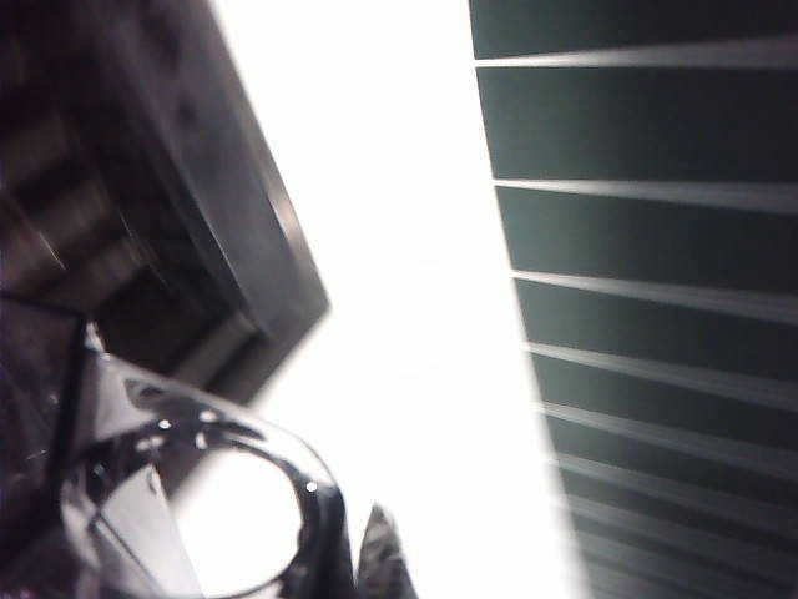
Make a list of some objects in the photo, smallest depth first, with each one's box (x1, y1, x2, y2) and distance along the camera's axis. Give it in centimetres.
- dark green slatted panel: [478, 69, 798, 182]; 32.6 cm
- dark green slatted panel: [498, 187, 798, 293]; 37.7 cm

